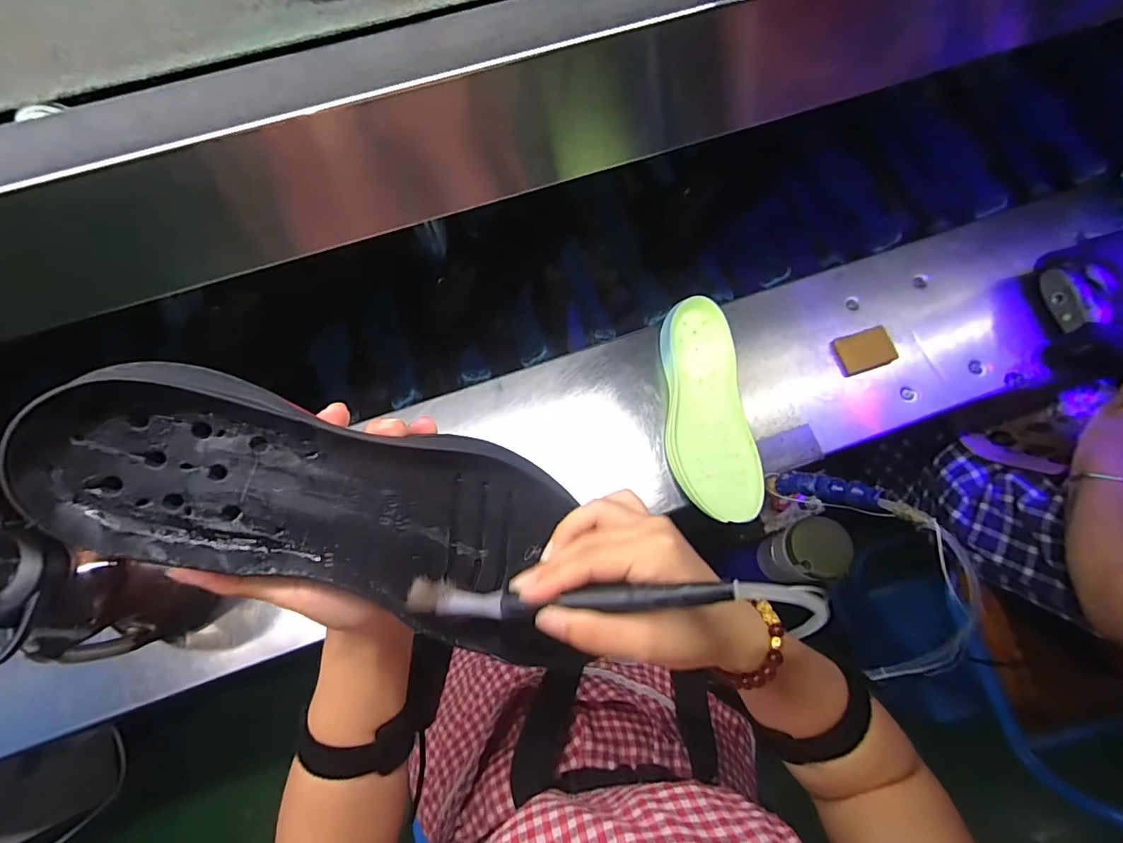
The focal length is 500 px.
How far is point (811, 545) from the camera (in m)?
0.64
